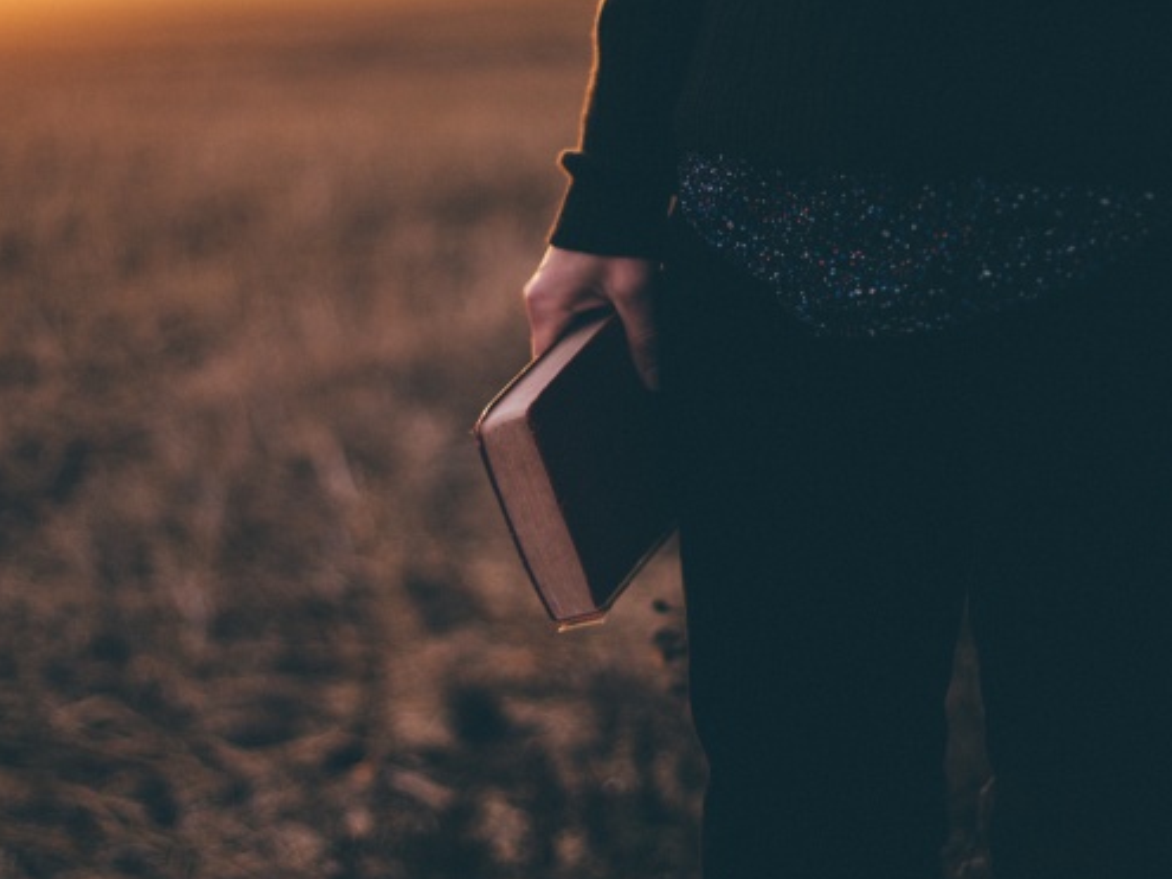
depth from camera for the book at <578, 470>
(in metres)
Approximately 0.950 m.

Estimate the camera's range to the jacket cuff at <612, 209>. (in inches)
Approximately 37.7 in.

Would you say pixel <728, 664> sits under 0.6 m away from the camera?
No.

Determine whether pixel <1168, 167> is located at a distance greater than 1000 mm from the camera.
No.

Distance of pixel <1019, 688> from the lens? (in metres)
Approximately 0.870 m.

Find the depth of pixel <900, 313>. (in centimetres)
Approximately 80.1 cm.

